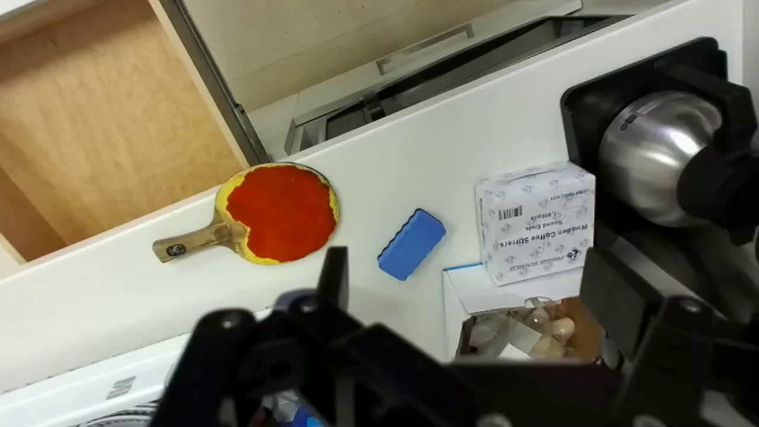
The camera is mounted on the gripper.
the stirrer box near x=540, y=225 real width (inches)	6
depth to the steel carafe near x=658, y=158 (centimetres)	56
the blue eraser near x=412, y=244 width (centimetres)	6
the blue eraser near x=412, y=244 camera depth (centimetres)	66
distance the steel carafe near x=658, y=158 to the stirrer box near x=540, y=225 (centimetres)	17
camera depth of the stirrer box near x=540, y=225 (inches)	24
